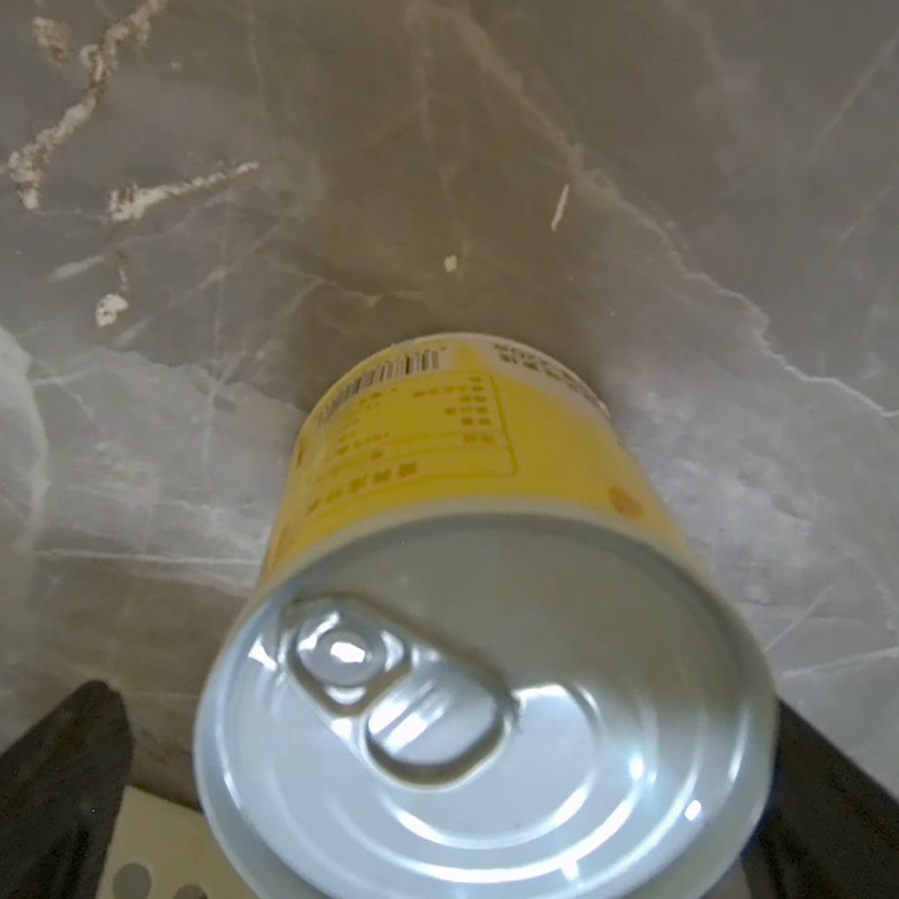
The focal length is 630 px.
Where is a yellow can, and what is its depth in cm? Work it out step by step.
Pixel: (485, 719)
Opposite edges: (228, 638), (753, 638)
Size in pixels = 753 - 228 = 525 px
True size ≈ 6.4 cm
Distance from the camera = focal length * true size / size in pixels = 630 * 6.4 / 525 = 7.7 cm
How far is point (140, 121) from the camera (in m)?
0.12
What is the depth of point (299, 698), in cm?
7.9
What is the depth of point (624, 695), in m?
0.08
